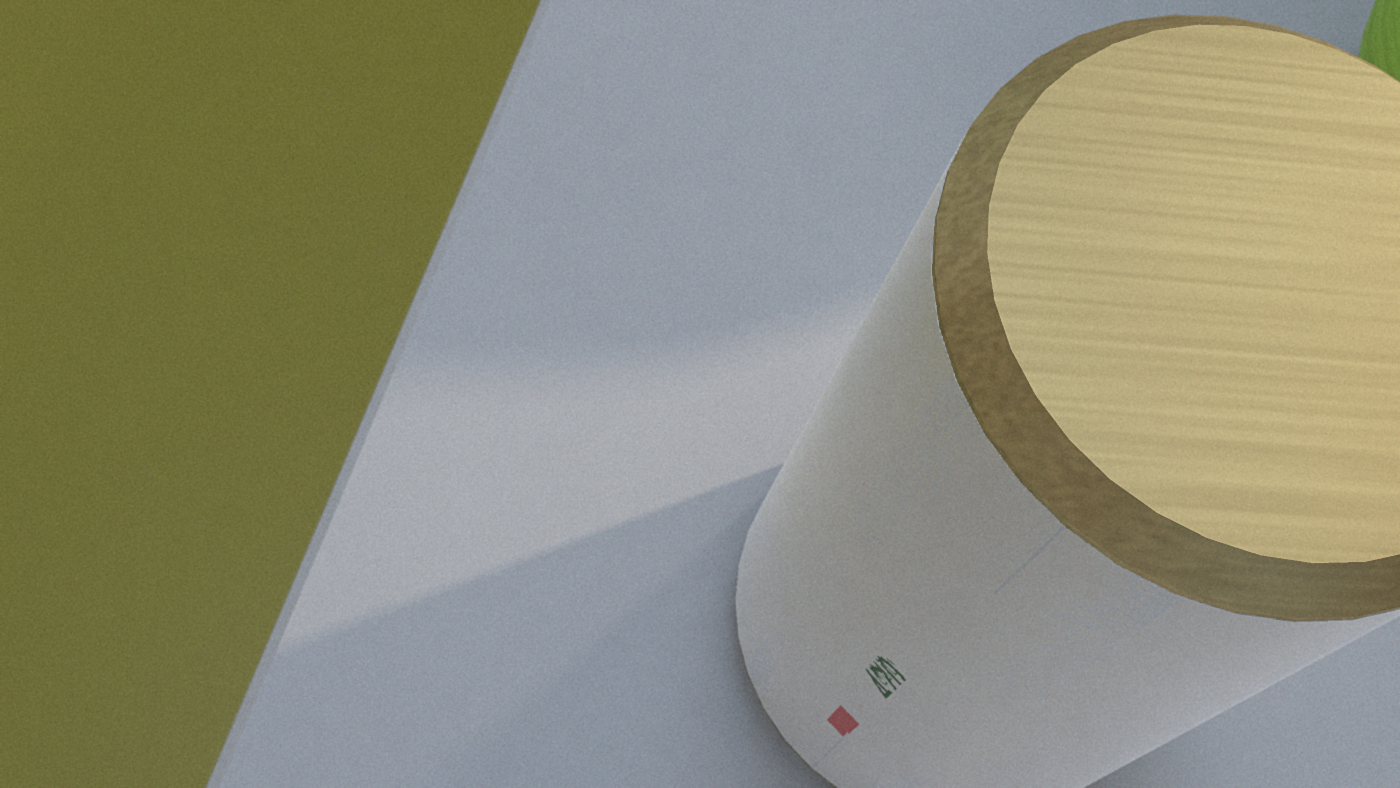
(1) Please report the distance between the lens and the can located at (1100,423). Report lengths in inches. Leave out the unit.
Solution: 6.4
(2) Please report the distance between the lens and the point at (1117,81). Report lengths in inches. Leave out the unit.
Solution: 7.0
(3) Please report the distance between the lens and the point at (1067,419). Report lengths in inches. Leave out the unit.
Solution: 6.4
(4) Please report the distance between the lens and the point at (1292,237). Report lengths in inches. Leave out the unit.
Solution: 6.9
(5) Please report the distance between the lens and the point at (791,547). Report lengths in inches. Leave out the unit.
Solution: 9.3
